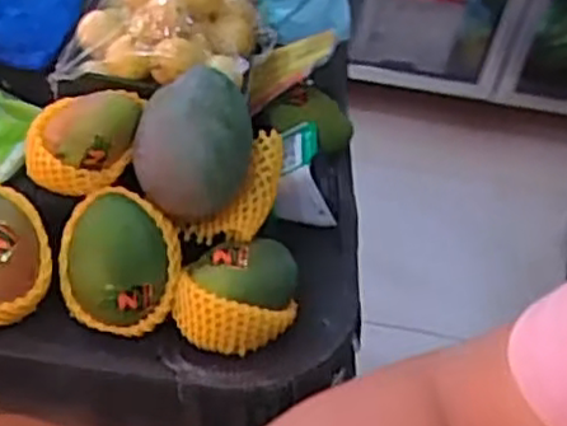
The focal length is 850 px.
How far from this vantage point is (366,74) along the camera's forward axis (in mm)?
2489

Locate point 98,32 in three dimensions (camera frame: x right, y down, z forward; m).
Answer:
(-0.203, -0.198, 0.903)

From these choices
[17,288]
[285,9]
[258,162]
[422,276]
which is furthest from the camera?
[422,276]

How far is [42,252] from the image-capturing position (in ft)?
2.601

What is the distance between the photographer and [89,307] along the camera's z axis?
2.594ft

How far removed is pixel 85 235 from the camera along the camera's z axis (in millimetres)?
795

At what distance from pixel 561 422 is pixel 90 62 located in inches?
26.92

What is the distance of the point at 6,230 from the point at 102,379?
164 millimetres

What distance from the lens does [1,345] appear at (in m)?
0.774

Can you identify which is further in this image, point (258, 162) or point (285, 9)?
point (285, 9)

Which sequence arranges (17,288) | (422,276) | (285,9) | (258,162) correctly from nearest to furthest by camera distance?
1. (17,288)
2. (258,162)
3. (285,9)
4. (422,276)

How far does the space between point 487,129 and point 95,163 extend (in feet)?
6.206

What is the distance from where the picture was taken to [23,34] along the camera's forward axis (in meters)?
0.923

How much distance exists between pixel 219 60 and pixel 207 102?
0.093m

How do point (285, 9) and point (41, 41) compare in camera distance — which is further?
point (285, 9)

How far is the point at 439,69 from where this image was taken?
2.547 meters

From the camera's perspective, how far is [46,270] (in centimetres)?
78.4

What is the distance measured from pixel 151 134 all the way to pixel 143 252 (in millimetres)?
113

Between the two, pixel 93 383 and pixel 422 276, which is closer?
pixel 93 383

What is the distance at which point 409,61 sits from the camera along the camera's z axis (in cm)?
252.2

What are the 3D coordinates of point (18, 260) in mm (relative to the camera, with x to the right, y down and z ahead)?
(-245, 44, 768)

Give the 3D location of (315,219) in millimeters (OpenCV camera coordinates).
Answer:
(36, 7, 966)

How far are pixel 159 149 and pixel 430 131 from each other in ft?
5.856
